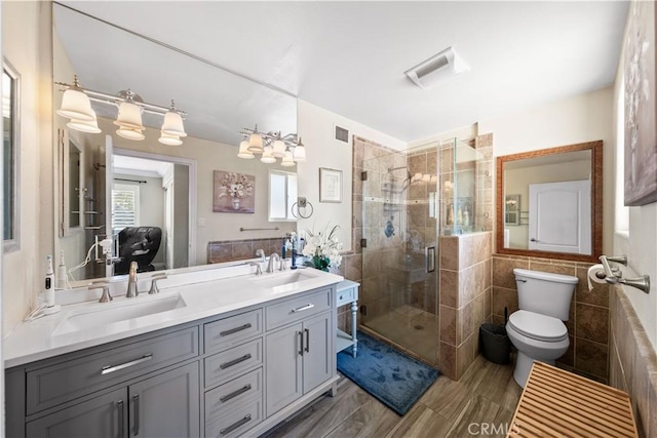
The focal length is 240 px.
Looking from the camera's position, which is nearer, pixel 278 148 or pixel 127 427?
pixel 127 427

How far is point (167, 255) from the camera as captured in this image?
1599 millimetres

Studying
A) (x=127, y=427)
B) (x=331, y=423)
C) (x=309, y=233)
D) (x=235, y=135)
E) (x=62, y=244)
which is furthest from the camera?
(x=309, y=233)

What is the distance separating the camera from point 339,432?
1502 millimetres

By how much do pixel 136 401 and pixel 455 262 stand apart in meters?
2.16

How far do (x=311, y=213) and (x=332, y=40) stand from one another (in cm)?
134

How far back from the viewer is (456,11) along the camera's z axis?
1.26 meters

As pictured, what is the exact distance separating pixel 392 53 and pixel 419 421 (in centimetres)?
243

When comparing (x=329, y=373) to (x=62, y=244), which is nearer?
(x=62, y=244)

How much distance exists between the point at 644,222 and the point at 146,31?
2633 mm

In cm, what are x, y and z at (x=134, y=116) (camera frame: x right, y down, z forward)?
(-114, -60, 141)

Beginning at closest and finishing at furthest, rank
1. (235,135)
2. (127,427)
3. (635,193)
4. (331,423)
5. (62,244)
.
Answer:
(635,193) → (127,427) → (62,244) → (331,423) → (235,135)

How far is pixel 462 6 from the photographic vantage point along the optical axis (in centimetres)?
123

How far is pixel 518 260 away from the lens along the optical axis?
7.69 ft

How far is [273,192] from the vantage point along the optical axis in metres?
2.05

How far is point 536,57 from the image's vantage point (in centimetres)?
159

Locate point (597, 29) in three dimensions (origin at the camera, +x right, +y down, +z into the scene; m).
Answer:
(1.52, -1.07, 1.36)

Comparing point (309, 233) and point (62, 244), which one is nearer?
point (62, 244)

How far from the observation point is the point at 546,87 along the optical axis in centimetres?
194

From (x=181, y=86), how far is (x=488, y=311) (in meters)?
3.32

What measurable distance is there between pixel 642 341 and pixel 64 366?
2125 millimetres

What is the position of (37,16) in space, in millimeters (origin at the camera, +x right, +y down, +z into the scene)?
(-1428, -992, 1181)

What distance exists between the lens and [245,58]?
1.66 metres
